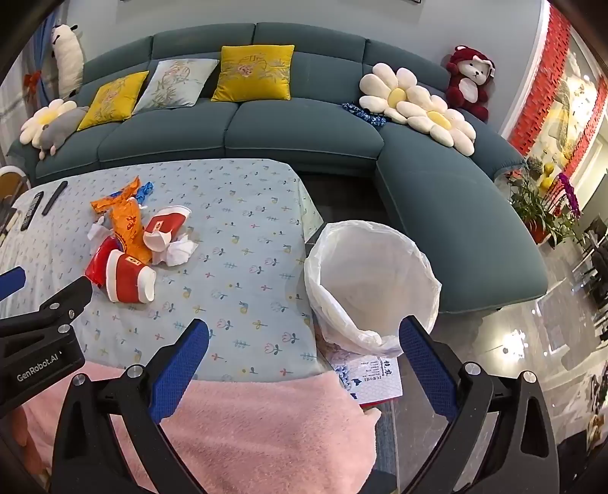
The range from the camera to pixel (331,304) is 33cm.
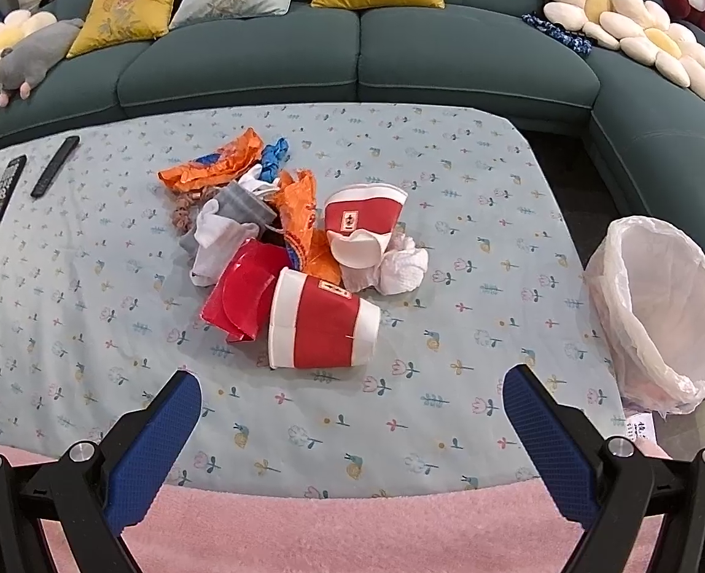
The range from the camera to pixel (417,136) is 51cm.
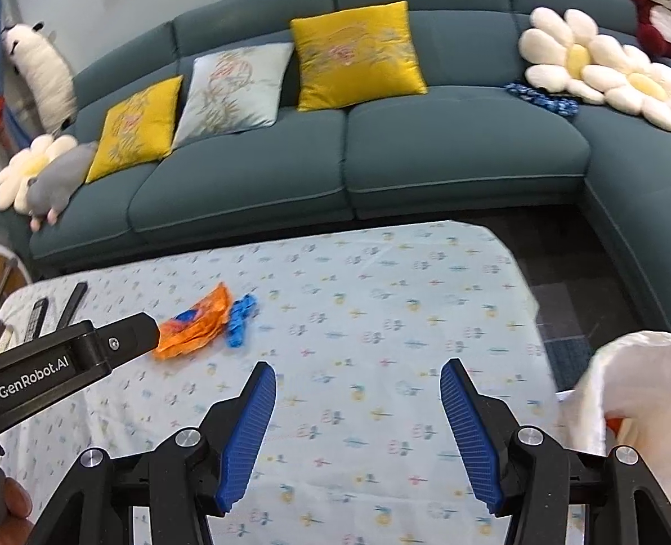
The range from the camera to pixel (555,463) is 6cm.
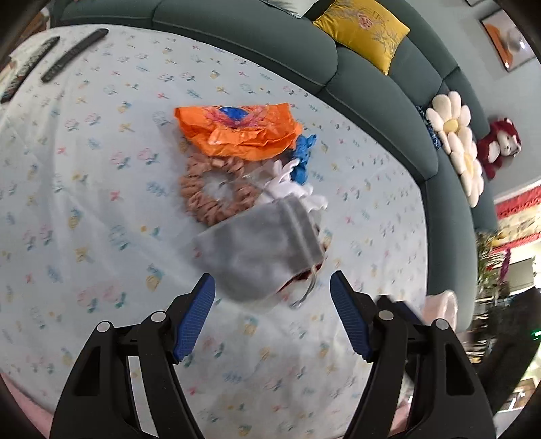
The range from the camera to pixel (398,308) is 12cm.
